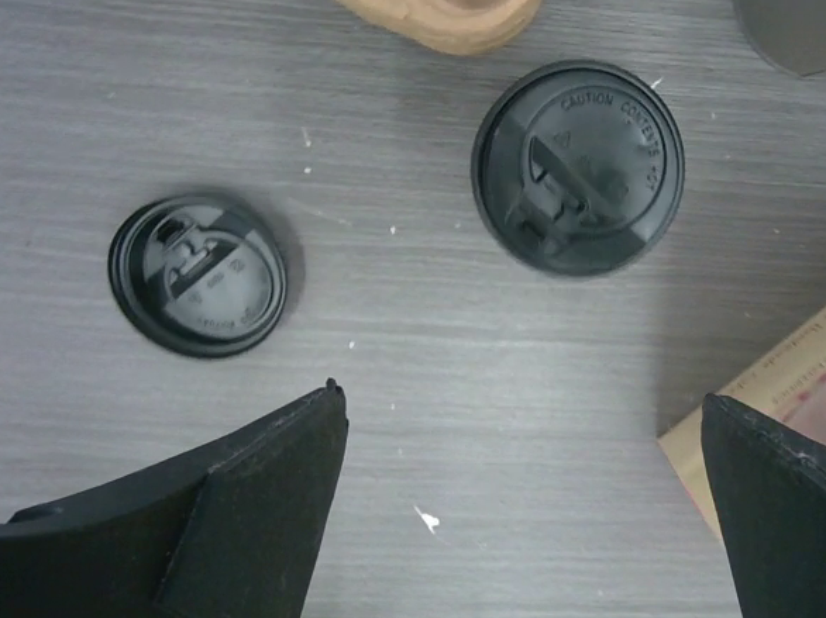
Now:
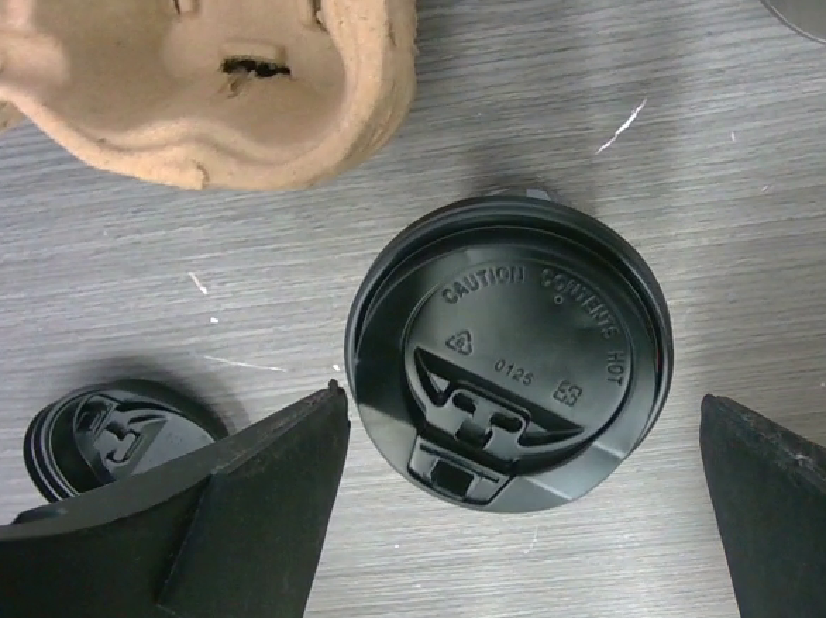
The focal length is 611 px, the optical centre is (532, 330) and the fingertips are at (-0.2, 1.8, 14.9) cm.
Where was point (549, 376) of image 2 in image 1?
[611, 172]
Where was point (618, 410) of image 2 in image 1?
[645, 211]
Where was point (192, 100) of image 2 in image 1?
out of view
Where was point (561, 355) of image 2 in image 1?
[623, 159]
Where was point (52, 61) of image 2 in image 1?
out of view
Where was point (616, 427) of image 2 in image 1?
[640, 224]
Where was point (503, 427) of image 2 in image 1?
[570, 208]
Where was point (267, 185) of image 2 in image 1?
[450, 29]
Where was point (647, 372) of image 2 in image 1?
[669, 185]
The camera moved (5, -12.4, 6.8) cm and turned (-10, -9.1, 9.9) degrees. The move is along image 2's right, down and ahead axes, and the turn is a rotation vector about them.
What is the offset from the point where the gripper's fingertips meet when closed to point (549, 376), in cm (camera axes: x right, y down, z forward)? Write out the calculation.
In image 1: (611, 172)
Lens distortion: small
Without the rotation = (611, 172) rotated by (10, 9.1, -9.9) degrees = (680, 23)
Parallax in y = 23 - 376 = -353 px
Pixels from centre = 23 - 330 = -307 px
Depth = (focal length * move down - pixels from centre * move ahead) / parallax = (611 * (-12.4) - (-307) * 6.8) / (-353) = (-7576.4 - (-2087.6)) / (-353) = -5488.8 / (-353) = 15.5 cm
Right of the camera = (x - centre x) * depth / focal length = (549 - 532) * 15.5 / 611 = 0.4 cm
Down from the camera = (y - centre y) * depth / focal length = (376 - 330) * 15.5 / 611 = 1.2 cm
From the fingertips = (right, down, depth) - fingertips = (0.4, 1.2, 15.5) - (-0.2, 1.8, 14.9) = (0.6, -0.6, 0.6) cm
If I closed now, would that point be between the fingertips? maybe
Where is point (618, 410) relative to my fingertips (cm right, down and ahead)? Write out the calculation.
In image 1: (645, 211)
Lens distortion: small
Without the rotation = (645, 211) rotated by (10, 9.1, -9.9) degrees = (724, 59)
Parallax in y = 59 - 410 = -351 px
Pixels from centre = 59 - 330 = -271 px
Depth = (focal length * move down - pixels from centre * move ahead) / parallax = (611 * (-12.4) - (-271) * 6.8) / (-351) = (-7576.4 - (-1842.8)) / (-351) = -5733.6 / (-351) = 16.3 cm
Right of the camera = (x - centre x) * depth / focal length = (618 - 532) * 16.3 / 611 = 2.3 cm
Down from the camera = (y - centre y) * depth / focal length = (410 - 330) * 16.3 / 611 = 2.1 cm
From the fingertips = (right, down, depth) - fingertips = (2.3, 2.1, 16.3) - (-0.2, 1.8, 14.9) = (2.5, 0.3, 1.4) cm
If I closed now, would that point be between the fingertips? maybe
